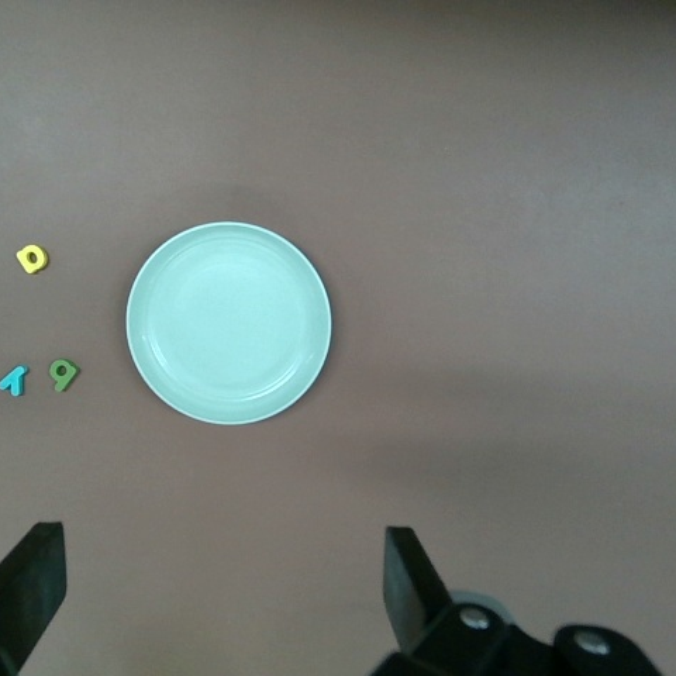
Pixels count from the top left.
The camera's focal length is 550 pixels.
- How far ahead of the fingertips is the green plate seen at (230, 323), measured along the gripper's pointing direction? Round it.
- 15 inches
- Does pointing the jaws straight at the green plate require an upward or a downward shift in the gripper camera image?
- Up
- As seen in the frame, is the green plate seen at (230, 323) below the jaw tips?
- No
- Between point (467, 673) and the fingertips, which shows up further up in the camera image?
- The fingertips
